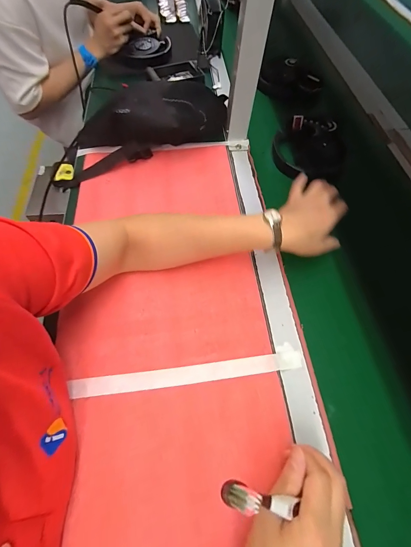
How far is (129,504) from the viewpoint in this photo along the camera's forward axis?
0.326m

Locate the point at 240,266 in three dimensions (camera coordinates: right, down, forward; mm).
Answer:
(54, -15, 431)

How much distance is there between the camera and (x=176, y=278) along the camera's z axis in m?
0.417

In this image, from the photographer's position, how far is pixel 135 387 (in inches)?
14.34

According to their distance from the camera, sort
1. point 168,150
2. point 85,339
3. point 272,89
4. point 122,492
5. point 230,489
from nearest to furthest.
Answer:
point 230,489 → point 122,492 → point 85,339 → point 168,150 → point 272,89

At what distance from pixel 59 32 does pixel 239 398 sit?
85.4 centimetres

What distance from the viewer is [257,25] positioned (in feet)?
1.237

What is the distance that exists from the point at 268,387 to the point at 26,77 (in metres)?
0.809

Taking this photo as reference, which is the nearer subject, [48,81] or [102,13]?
[102,13]

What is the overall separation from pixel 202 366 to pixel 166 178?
34.0cm

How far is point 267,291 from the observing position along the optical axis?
17.10 inches

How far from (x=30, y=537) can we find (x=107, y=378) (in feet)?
0.440

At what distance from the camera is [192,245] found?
1.274 feet

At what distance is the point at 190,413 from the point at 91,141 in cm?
50.3

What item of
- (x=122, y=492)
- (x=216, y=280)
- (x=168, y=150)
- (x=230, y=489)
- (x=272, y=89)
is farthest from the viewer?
(x=272, y=89)

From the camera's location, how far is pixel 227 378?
0.371 m

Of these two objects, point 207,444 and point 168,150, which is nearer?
point 207,444

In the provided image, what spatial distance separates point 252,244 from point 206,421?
0.700 feet

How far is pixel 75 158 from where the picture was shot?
0.543 m

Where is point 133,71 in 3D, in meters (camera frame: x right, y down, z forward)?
(-0.184, -0.519, 0.657)

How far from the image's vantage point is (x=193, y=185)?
533 millimetres

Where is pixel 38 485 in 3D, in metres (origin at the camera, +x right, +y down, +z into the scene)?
(-0.134, 0.165, 0.263)

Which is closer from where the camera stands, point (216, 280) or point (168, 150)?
point (216, 280)
